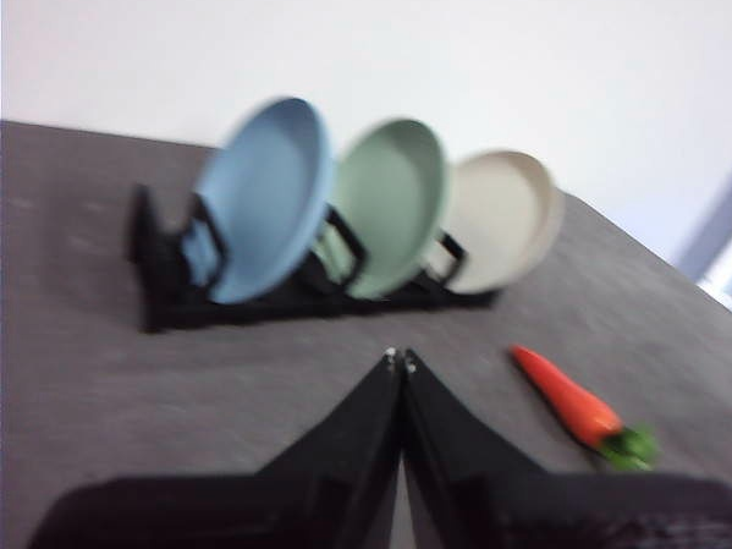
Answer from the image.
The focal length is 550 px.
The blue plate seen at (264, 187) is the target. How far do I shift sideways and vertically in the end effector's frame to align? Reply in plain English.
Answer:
The sideways and vertical offset from the gripper's axis to the blue plate seen at (264, 187) is 5 inches left and 2 inches down.
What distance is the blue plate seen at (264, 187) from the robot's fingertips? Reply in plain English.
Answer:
Right now, the blue plate seen at (264, 187) is 17 inches from the gripper tips.
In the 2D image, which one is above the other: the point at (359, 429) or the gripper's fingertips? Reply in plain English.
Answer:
The gripper's fingertips appear above the point at (359, 429) in the 2D image.
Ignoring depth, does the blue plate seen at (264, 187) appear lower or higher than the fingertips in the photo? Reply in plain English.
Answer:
The blue plate seen at (264, 187) is higher in the photo.
